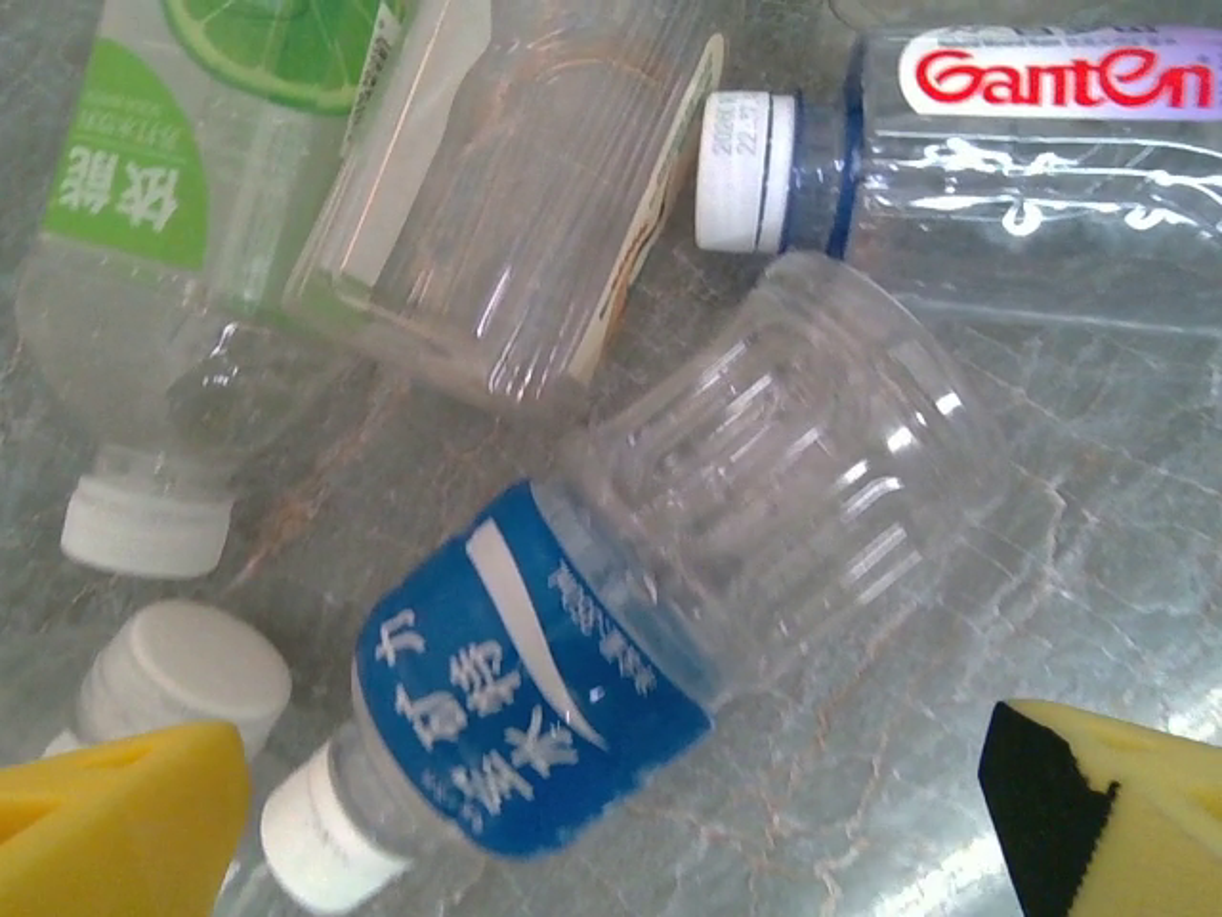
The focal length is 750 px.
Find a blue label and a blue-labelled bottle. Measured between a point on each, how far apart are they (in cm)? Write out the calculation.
Blue label: at (516, 702), depth ≈ 12.4 cm
Blue-labelled bottle: at (569, 640), depth ≈ 12.3 cm
Gap across the image ≈ 1.4 cm
Depth gap = 12.4 - 12.3 = 0.1 cm
Straight-line distance = sqrt(gap across the image^2 + depth gap^2) = sqrt(1.4^2 + 0.1^2) = 1.4 cm
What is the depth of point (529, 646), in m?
0.124
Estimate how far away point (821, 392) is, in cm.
12.5
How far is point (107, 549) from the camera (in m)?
0.157
